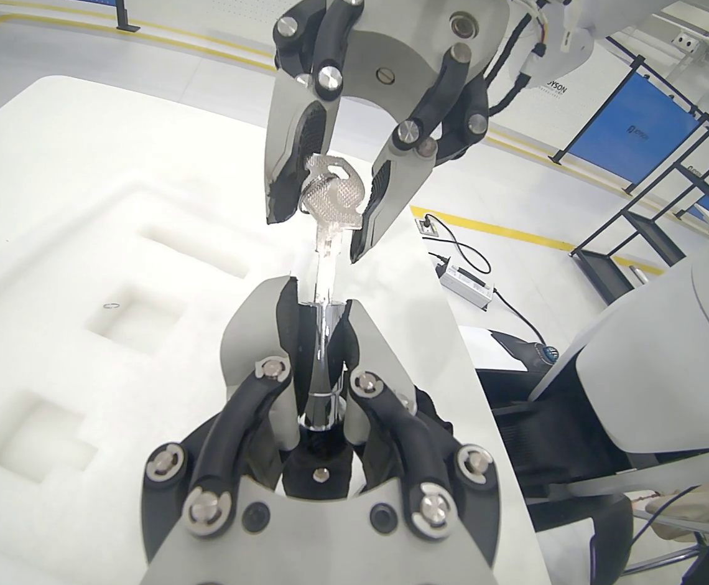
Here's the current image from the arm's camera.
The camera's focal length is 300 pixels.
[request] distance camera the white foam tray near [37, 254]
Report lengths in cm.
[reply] Its depth is about 19 centimeters.
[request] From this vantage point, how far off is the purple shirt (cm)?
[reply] I'd need a view that shows the purple shirt, and this one doesn't.
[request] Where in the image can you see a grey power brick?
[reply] [468, 280]
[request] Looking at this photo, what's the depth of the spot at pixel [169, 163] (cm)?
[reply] The camera is 36 centimeters from the spot at pixel [169, 163].
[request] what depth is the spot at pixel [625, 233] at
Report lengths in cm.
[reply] Estimated at 282 centimeters.
